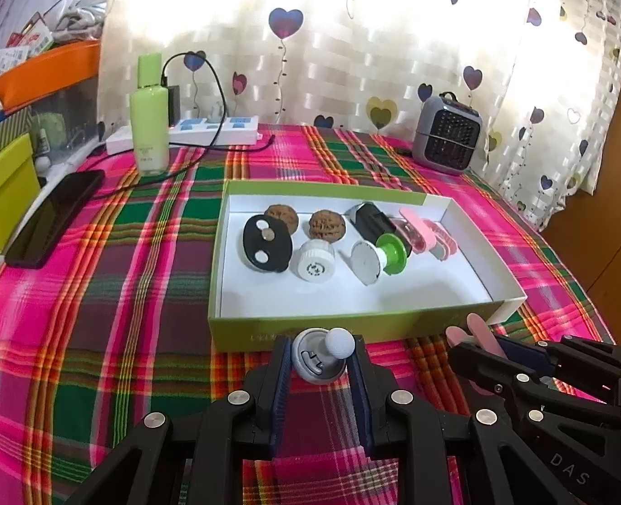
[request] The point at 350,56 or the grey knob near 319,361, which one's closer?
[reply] the grey knob near 319,361
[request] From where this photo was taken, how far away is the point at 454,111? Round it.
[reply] ~37 centimeters
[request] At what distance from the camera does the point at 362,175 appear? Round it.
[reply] ~37 centimeters
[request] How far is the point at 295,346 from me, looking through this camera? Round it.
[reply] ~11 centimeters
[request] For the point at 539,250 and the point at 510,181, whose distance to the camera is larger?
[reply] the point at 510,181
